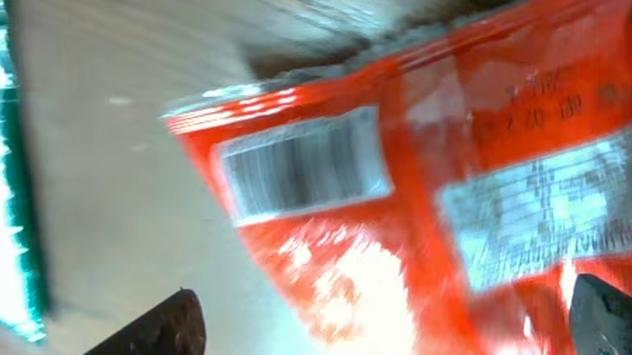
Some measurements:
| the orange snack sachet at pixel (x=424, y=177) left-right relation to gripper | right |
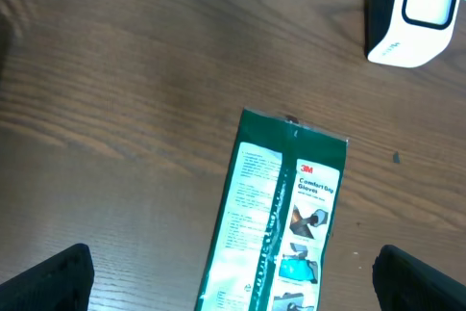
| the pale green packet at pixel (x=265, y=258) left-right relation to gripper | right |
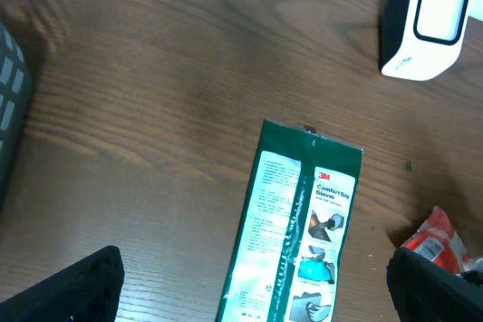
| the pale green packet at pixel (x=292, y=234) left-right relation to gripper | right |
